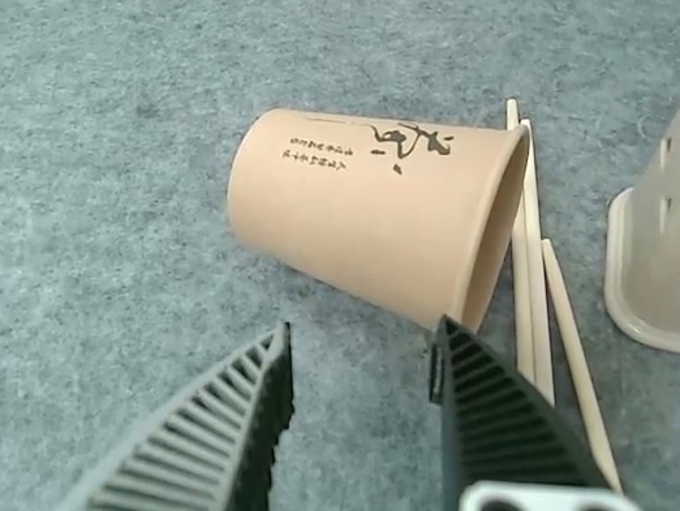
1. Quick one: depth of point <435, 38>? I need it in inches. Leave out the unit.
11.2
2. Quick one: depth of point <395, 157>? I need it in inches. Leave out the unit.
6.2
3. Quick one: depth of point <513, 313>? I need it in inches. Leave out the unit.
8.4
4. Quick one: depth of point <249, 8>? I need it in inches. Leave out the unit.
11.9
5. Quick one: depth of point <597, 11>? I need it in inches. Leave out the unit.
11.3
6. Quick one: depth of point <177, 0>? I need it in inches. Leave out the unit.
12.0
